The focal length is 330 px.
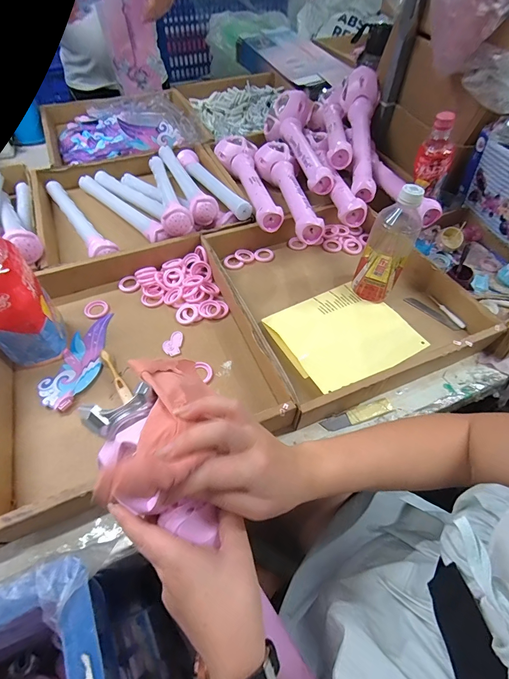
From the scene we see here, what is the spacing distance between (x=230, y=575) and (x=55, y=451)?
293 mm

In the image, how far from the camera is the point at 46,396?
0.452 meters

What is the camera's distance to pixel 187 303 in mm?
552

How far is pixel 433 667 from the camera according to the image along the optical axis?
217 millimetres

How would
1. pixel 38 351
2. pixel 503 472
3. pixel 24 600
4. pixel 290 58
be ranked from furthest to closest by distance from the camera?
1. pixel 290 58
2. pixel 38 351
3. pixel 503 472
4. pixel 24 600

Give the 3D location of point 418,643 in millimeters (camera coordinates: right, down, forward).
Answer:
(115, 213, 233)

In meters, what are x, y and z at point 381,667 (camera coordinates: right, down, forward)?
(0.086, 0.222, 0.226)

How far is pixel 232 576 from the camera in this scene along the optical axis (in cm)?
24.4

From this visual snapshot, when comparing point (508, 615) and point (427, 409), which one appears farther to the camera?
point (427, 409)

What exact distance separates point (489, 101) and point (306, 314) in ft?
1.530

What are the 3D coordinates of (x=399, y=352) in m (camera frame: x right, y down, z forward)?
(0.225, 0.020, 0.516)

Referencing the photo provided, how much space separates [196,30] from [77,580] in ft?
7.481

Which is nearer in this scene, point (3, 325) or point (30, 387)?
point (3, 325)

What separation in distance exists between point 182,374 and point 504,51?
679 mm

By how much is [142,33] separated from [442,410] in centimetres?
111.3

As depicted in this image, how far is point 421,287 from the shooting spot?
0.602m

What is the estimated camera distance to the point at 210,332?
0.530m

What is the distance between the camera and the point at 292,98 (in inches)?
29.25

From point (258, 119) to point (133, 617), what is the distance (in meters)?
1.112

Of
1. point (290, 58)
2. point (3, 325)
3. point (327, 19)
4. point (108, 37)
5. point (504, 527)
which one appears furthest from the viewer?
point (327, 19)

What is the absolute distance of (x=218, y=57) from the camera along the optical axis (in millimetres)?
1583

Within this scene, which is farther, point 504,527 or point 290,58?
point 290,58

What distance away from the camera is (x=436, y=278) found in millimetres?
565
